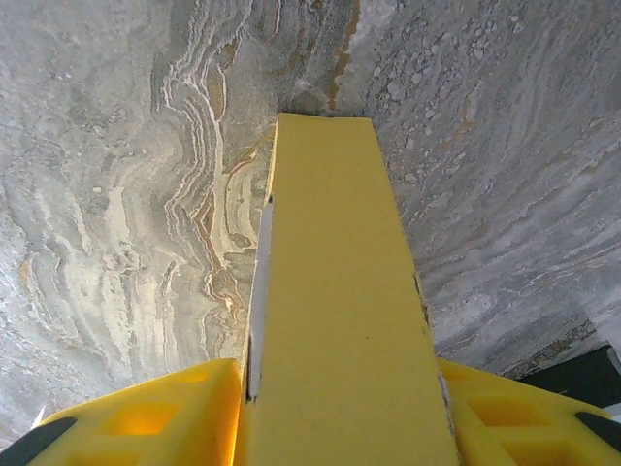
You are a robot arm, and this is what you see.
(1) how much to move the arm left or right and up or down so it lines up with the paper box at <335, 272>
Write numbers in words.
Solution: right zero centimetres / up three centimetres
